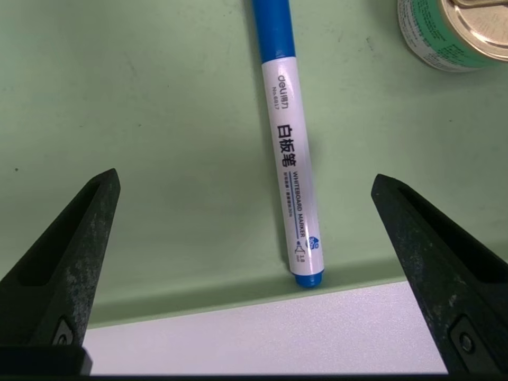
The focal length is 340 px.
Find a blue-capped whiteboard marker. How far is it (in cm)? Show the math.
Position in the image: (291, 174)
Edge pixels: (273, 145), (308, 140)
Apparent size = √((308 − 273)² + (145 − 140)²) = 35 px
Actual size ≈ 1.6 cm
Distance = focal length × actual size / apparent size = 340 × 1.6 / 35 = 15.5 cm
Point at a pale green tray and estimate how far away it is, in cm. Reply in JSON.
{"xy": [12, 105], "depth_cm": 16.7}
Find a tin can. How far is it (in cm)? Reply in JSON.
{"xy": [467, 36], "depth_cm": 12.4}
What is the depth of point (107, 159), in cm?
17.1
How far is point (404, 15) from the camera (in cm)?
14.4
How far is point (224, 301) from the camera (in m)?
0.178
